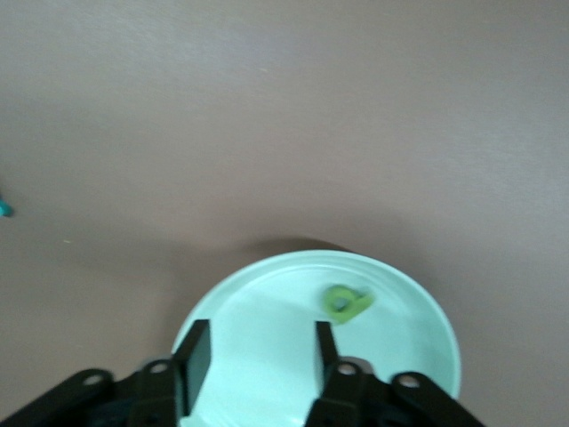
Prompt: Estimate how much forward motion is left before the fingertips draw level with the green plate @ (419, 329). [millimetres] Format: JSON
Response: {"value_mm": 73}

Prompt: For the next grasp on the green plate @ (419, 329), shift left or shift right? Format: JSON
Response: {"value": "right"}

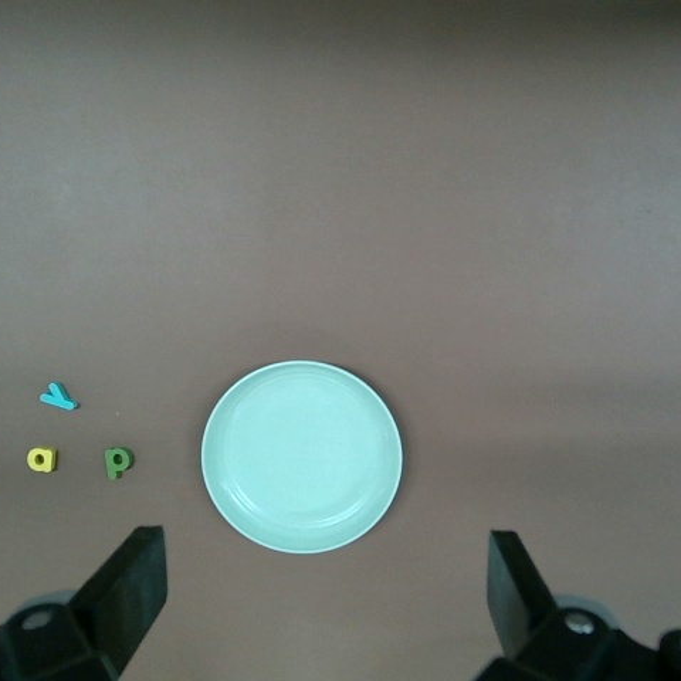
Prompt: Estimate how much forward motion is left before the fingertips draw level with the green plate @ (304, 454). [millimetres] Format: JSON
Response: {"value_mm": 390}

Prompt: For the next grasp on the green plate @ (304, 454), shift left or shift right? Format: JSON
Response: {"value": "left"}

